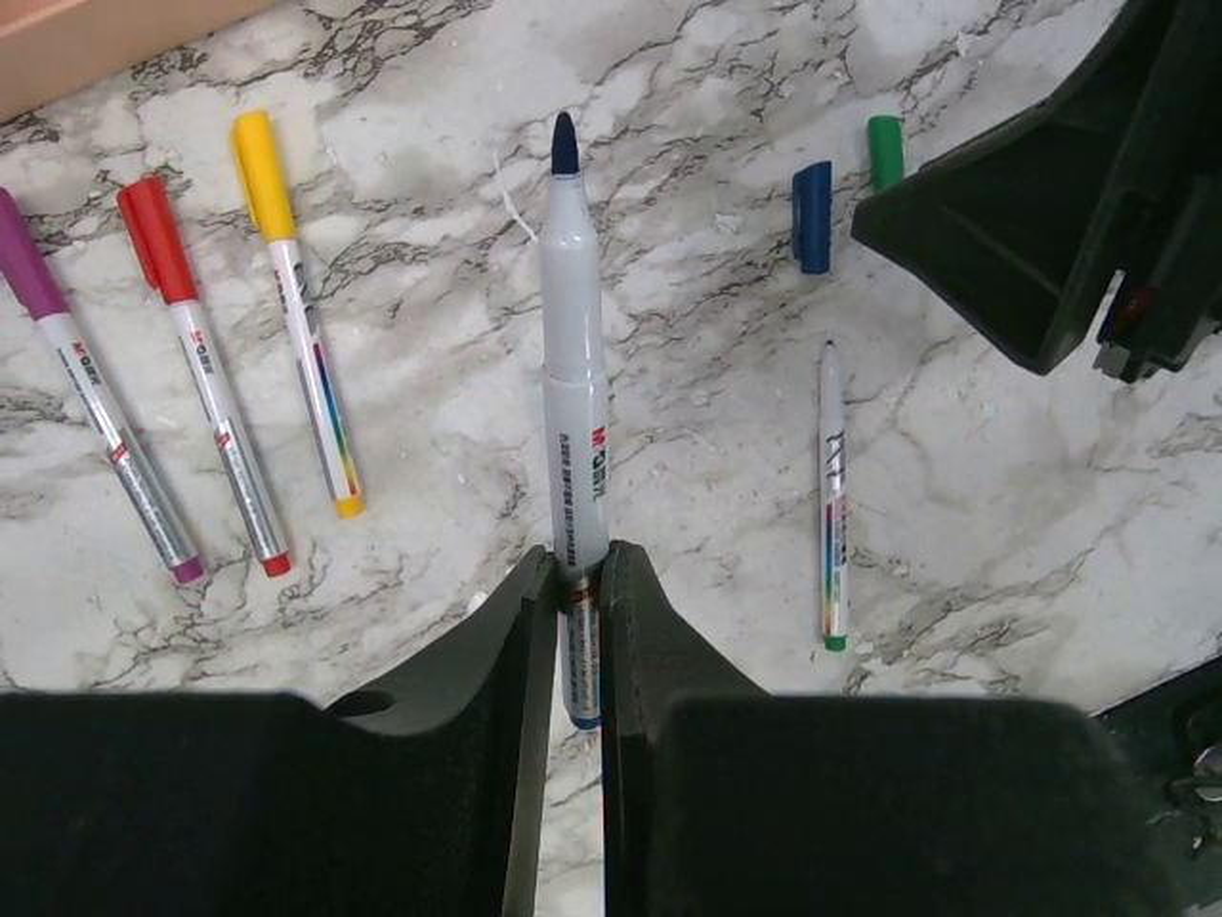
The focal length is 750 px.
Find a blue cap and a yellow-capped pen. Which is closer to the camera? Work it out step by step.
Blue cap: at (812, 182), depth ≈ 28.5 cm
Yellow-capped pen: at (252, 138), depth ≈ 24.7 cm
Comparison: 24.7 < 28.5
Answer: yellow-capped pen
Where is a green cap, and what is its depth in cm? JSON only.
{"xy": [884, 132], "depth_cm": 28.7}
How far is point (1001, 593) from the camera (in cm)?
33.8
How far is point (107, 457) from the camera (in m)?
0.262
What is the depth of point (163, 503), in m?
0.262
